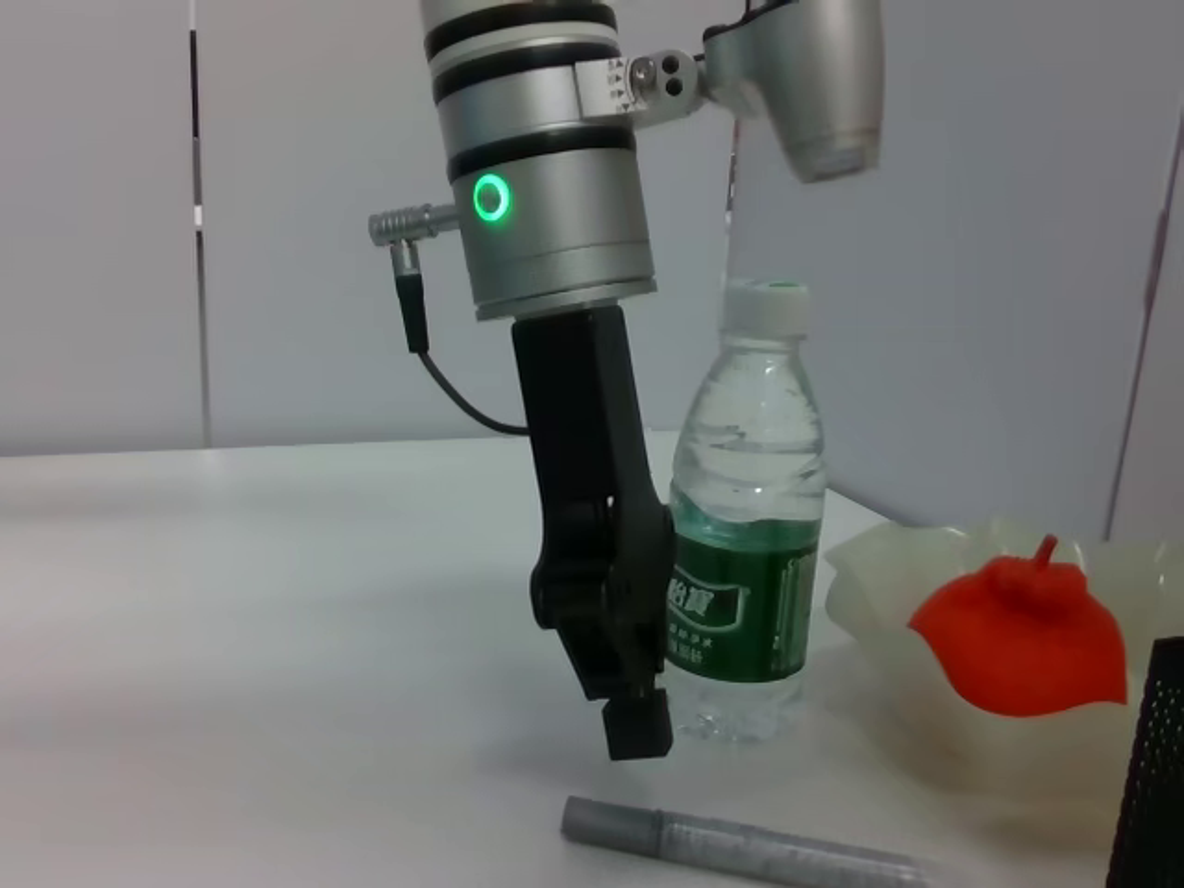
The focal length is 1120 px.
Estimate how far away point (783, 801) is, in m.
0.399
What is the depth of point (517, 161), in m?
0.308
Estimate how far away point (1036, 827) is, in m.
0.395
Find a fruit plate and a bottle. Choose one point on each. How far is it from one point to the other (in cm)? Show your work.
Fruit plate: pixel (1070, 753), depth ≈ 38.3 cm
Bottle: pixel (750, 476), depth ≈ 40.9 cm
Gap in the image plane ≈ 14.0 cm
Depth gap = 40.9 - 38.3 = 2.6 cm
Straight-line distance = sqrt(gap in the image plane^2 + depth gap^2) = sqrt(14.0^2 + 2.6^2) = 14.2 cm
